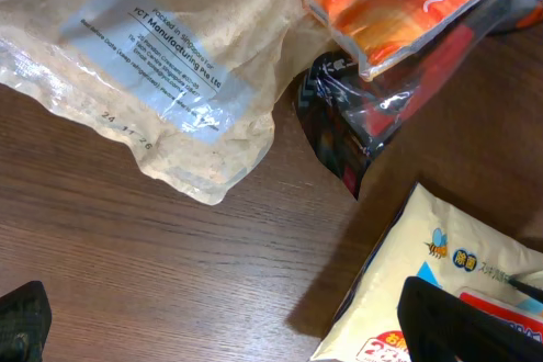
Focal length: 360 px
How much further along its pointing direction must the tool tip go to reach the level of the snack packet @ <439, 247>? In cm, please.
10.3
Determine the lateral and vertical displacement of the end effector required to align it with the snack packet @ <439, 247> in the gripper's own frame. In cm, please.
right 12.9, down 6.3
